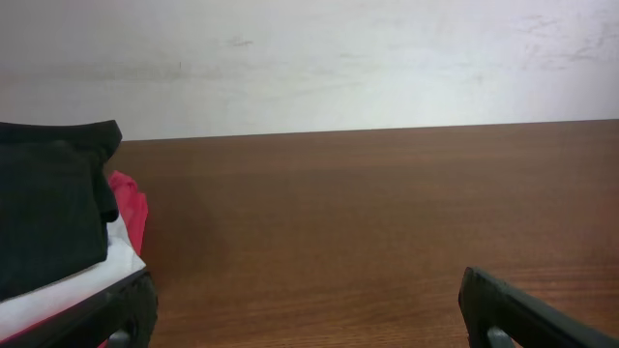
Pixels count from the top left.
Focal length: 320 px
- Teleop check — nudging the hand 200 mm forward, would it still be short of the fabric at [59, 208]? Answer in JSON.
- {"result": false}
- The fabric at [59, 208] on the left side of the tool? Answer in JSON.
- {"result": true}
